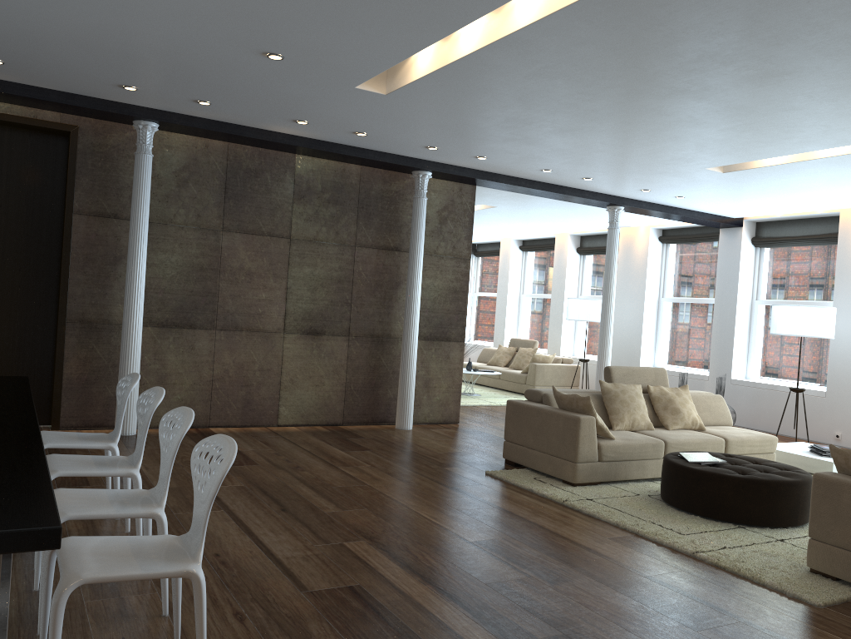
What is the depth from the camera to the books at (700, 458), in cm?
562.3
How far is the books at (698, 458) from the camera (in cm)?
562.5
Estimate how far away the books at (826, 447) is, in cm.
743.3
